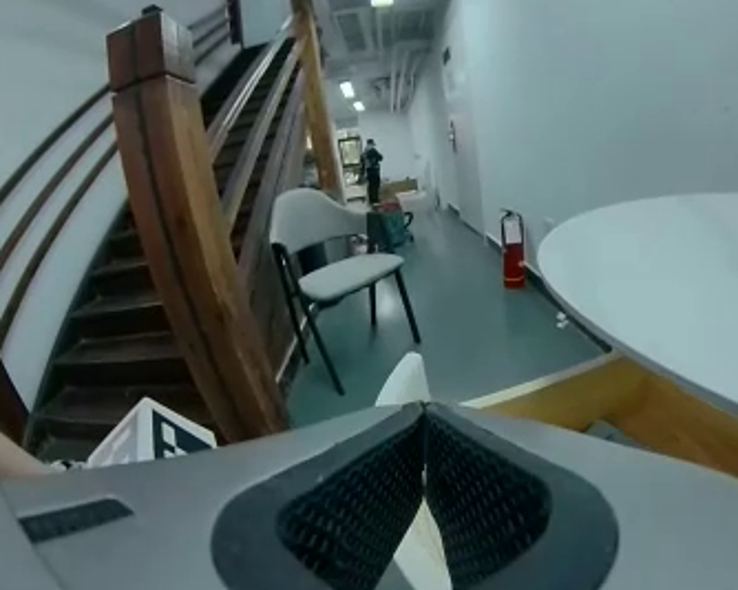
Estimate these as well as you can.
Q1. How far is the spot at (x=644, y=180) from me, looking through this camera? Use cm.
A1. About 72.1 centimetres.

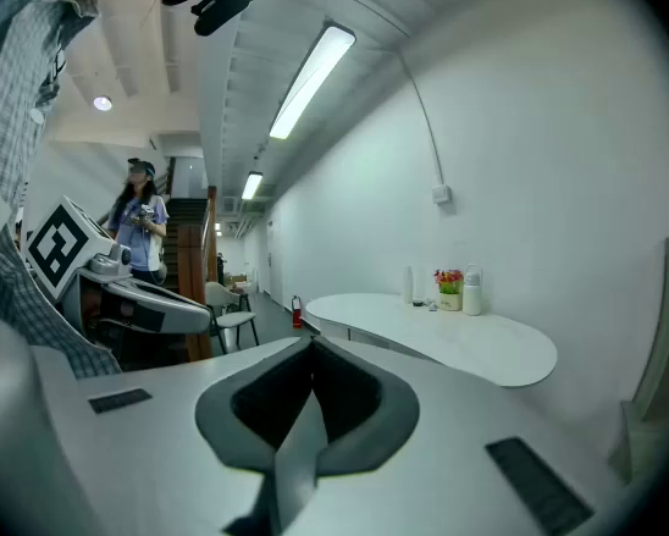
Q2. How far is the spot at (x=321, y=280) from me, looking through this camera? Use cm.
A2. About 209.1 centimetres.

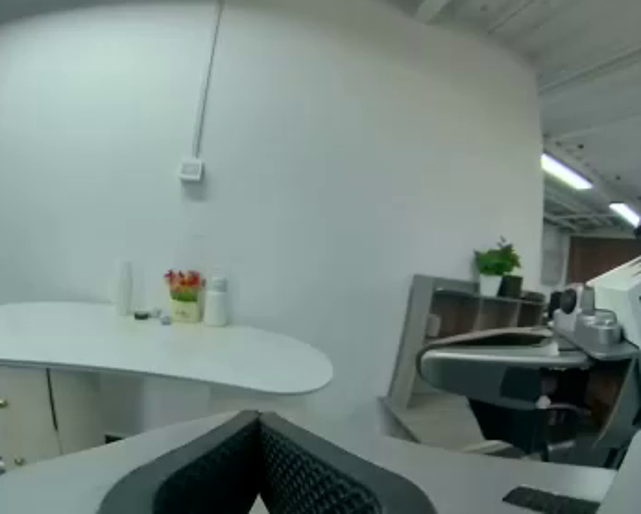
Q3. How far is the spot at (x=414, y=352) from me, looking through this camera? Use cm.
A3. About 120.3 centimetres.

